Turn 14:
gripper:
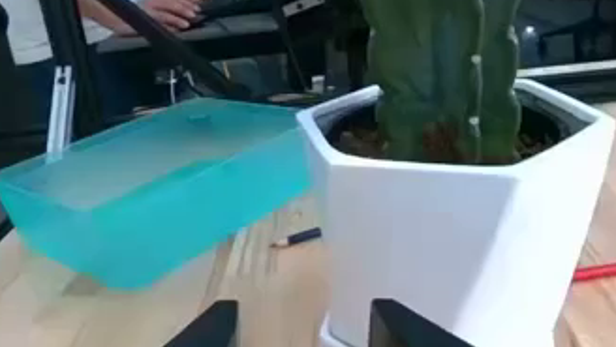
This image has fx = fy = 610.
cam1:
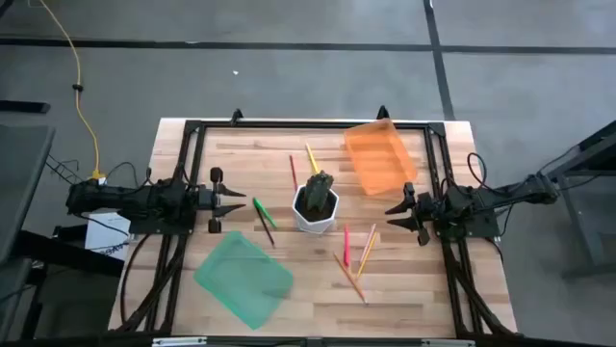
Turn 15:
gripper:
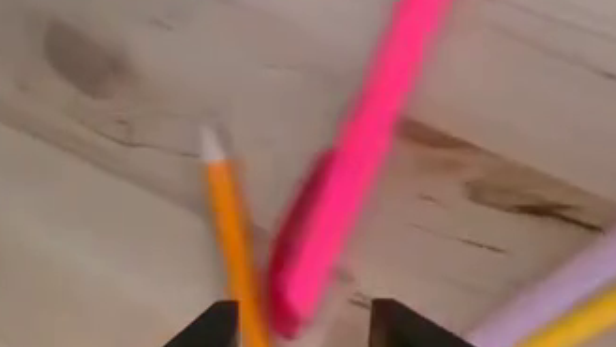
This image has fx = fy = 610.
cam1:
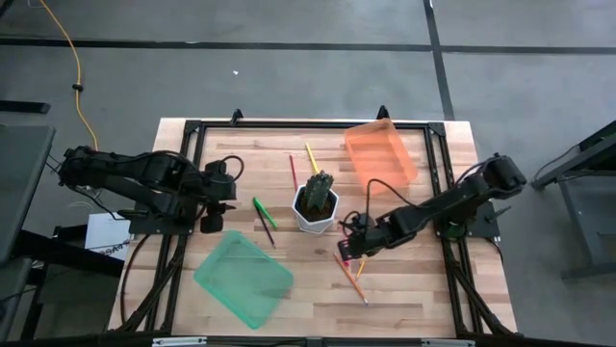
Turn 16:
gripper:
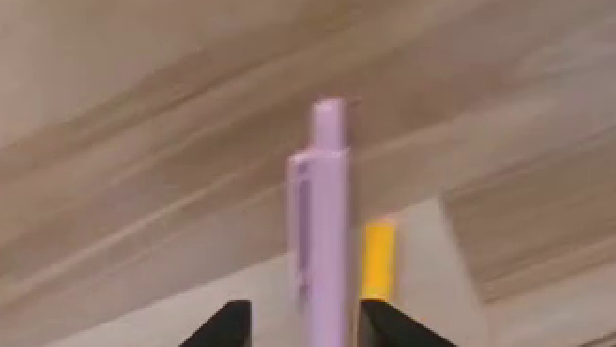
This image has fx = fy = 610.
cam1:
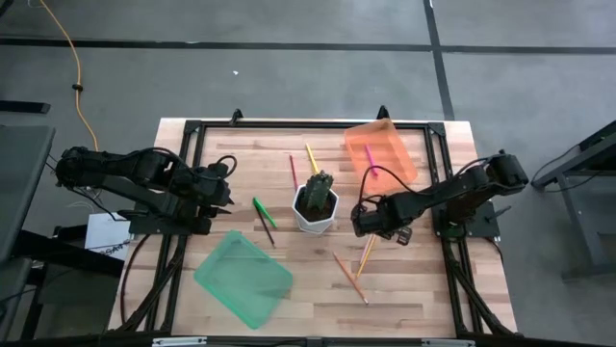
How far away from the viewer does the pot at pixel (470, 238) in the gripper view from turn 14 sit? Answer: about 25.0 cm
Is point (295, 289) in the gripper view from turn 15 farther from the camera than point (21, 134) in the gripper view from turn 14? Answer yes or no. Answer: no
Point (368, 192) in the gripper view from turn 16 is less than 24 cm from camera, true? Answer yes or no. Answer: yes
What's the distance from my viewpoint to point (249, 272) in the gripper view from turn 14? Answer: about 44.9 cm
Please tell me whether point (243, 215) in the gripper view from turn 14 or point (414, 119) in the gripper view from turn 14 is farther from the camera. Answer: point (243, 215) in the gripper view from turn 14
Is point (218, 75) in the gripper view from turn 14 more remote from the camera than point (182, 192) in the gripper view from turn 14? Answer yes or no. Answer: yes
